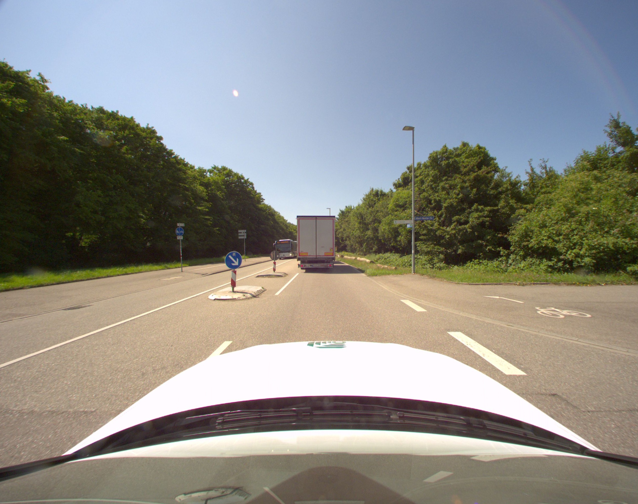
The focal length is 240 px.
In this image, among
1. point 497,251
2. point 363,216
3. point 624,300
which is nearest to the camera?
point 624,300

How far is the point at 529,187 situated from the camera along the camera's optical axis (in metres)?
13.8

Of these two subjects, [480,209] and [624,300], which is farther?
[480,209]

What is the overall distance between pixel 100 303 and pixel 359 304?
27.3 ft

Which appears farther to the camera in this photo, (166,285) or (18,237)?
(18,237)

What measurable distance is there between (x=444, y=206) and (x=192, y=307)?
15.2m

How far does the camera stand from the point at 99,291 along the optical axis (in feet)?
32.1

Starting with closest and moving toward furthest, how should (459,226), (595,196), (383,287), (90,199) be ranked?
(383,287) → (595,196) → (459,226) → (90,199)

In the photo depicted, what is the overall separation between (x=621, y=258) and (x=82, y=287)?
852 inches

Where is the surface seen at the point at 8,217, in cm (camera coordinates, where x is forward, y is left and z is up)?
(1614, 2127, 219)

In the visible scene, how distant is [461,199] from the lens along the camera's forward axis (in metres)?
16.1

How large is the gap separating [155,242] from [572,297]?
102 feet

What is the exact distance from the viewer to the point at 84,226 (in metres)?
20.5

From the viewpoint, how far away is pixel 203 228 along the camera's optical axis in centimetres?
3525

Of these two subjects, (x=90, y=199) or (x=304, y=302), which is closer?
(x=304, y=302)

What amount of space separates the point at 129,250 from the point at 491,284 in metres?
35.1

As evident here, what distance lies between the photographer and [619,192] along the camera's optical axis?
12.3 meters

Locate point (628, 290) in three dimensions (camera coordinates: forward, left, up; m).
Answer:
(7.21, -9.19, -1.18)

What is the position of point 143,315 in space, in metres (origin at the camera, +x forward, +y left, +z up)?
(5.81, 4.39, -1.55)

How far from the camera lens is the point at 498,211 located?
51.0 feet

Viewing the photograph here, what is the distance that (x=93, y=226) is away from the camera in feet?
67.9

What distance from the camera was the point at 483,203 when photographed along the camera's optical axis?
15.3 meters

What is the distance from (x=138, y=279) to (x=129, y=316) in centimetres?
929
